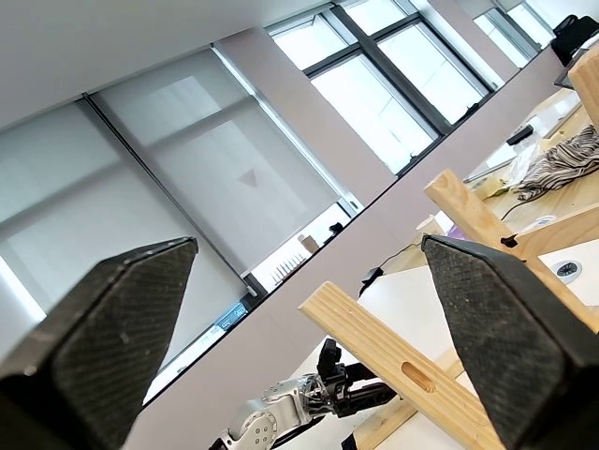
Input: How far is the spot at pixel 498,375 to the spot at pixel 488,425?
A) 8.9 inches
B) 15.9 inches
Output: A) 8.9 inches
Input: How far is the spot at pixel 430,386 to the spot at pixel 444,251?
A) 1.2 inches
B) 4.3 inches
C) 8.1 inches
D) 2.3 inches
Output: C) 8.1 inches
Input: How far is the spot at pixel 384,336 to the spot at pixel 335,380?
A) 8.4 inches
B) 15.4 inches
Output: A) 8.4 inches
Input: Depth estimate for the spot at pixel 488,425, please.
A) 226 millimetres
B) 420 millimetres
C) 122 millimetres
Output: A) 226 millimetres
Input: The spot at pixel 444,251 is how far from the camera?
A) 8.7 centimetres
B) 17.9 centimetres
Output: A) 8.7 centimetres
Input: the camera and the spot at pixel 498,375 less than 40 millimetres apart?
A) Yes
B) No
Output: B) No
